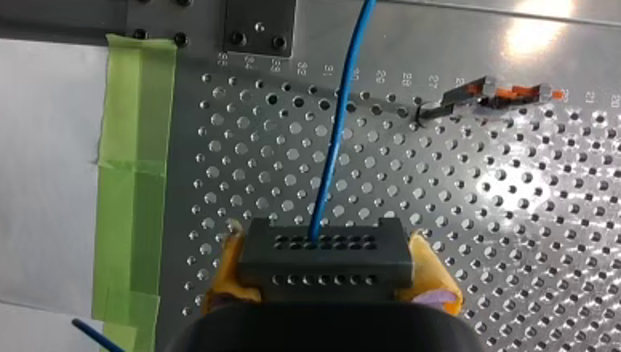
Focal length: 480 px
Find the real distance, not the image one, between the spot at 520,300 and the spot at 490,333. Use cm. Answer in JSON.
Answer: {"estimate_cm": 3.6}
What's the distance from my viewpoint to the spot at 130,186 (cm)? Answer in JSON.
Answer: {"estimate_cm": 37.1}
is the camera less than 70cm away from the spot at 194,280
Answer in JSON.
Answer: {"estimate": true}
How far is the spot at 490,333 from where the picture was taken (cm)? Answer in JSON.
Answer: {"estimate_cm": 37.8}
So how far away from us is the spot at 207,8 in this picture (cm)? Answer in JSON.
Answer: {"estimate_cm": 36.2}
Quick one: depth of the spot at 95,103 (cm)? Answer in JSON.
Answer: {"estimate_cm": 36.7}
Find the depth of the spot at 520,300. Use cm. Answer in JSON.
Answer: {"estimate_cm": 37.6}
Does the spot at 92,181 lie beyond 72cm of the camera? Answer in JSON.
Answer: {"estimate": false}
